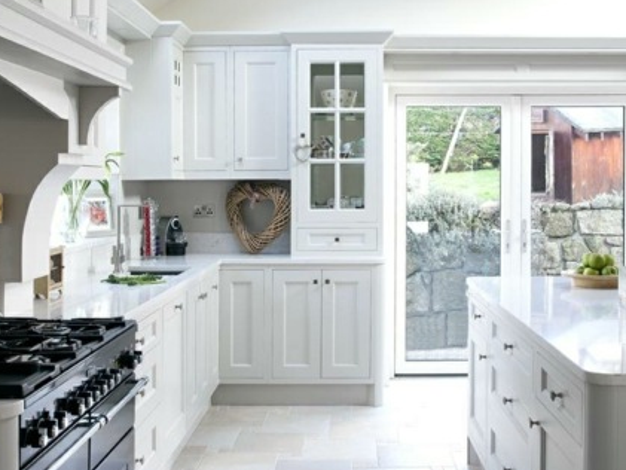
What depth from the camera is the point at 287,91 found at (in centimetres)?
548

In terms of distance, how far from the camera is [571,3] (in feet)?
19.1

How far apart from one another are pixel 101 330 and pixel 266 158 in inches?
121

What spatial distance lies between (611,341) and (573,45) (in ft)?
11.6

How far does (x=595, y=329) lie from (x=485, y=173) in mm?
3312

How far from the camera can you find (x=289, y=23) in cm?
580

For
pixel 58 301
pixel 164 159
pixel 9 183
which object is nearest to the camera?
pixel 9 183

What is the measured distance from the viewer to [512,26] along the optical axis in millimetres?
5808

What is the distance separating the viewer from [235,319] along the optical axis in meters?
5.33

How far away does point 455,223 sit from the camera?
608 centimetres

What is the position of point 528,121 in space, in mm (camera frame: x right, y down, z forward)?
(1541, -815, 6032)

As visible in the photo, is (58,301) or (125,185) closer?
(58,301)

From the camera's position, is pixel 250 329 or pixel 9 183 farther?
pixel 250 329

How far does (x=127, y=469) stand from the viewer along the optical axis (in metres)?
2.76

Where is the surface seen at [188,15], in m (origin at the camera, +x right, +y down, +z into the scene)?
(-0.87, -1.53, 5.81)

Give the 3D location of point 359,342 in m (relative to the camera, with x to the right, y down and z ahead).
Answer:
(0.29, 0.67, 5.33)

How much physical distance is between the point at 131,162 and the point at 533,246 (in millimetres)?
2884

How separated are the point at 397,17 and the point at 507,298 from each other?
282 cm

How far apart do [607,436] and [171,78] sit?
373 centimetres

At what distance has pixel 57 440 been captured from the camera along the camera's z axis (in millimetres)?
2061

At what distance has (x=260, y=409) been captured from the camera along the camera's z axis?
209 inches

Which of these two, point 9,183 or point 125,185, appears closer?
point 9,183

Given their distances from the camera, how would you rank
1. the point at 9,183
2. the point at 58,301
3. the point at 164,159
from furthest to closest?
the point at 164,159, the point at 58,301, the point at 9,183
